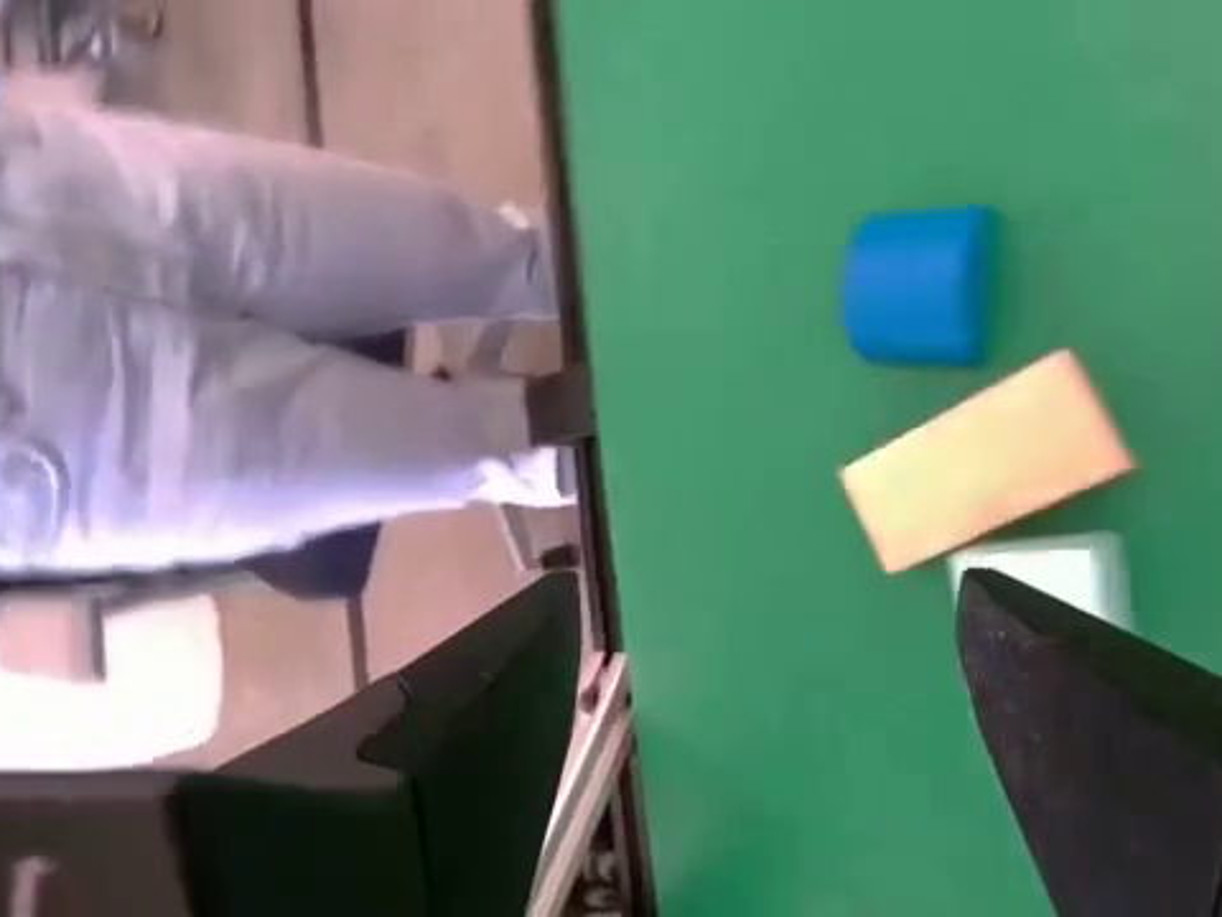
Q: Teleop here, how wide is the blue block so I can set the jaws? Tell me briefly.
A: From the image, the width of the blue block is estimated at 3.6 cm.
Q: Quick one: depth of the tan bar? Tell me briefly.
A: Seen from the camera, the tan bar lies at a depth of 19.7 cm.
